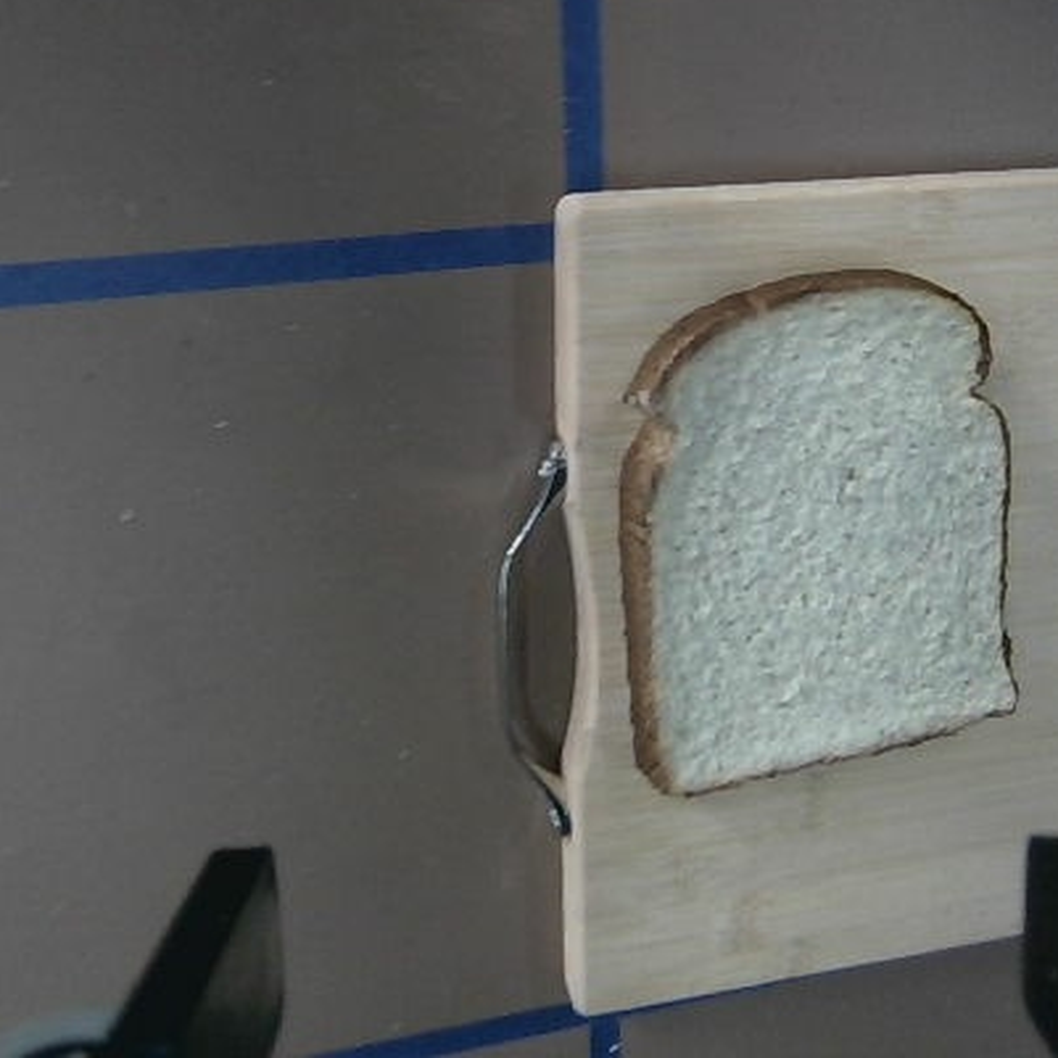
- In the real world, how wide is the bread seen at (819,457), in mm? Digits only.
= 105
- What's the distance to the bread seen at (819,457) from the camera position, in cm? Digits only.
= 31.3
